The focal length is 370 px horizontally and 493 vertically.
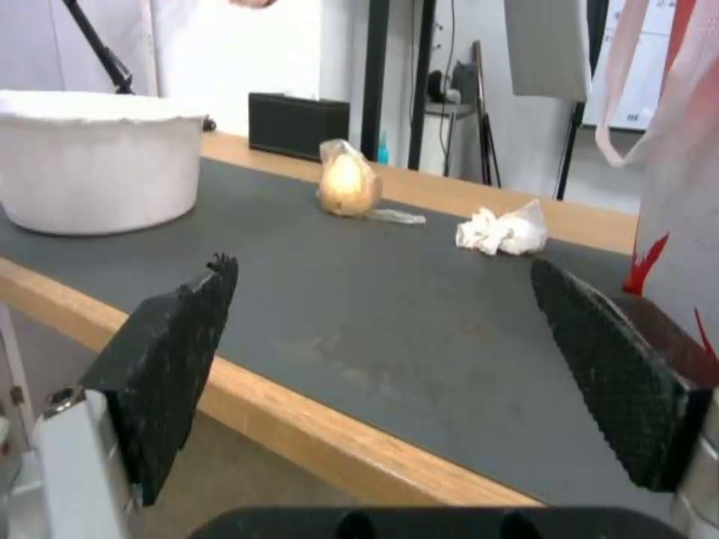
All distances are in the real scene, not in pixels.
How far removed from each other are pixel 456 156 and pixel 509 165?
744 millimetres

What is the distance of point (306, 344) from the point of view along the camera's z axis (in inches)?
10.82

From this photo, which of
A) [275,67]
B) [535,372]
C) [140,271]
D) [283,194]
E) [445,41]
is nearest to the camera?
[535,372]

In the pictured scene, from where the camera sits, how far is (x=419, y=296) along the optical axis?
348 millimetres

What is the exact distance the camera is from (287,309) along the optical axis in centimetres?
31.0

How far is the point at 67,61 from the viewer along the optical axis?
1133mm

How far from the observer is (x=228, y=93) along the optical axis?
98.7 cm

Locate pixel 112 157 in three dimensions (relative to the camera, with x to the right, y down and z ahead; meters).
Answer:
(-0.245, -0.082, 0.356)

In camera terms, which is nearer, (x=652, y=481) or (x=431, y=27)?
(x=652, y=481)

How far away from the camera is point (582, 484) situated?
0.645 ft

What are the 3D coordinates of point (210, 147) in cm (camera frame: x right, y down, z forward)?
(-34.7, -21.0, 83.9)

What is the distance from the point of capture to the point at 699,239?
0.776 feet

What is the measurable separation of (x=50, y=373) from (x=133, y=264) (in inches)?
35.53

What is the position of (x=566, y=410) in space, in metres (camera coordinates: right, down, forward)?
(0.136, 0.070, 0.240)

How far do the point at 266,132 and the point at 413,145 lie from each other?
32.37 inches

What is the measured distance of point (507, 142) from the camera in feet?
9.046

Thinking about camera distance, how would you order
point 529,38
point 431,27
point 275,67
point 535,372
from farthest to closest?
point 529,38 > point 431,27 > point 275,67 > point 535,372

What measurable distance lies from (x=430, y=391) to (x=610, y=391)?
0.160 metres

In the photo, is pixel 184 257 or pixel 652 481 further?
pixel 184 257

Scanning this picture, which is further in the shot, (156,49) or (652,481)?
(156,49)

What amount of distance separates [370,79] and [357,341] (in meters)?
0.806

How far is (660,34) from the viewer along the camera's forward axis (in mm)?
2101

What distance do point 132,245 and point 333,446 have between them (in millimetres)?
298
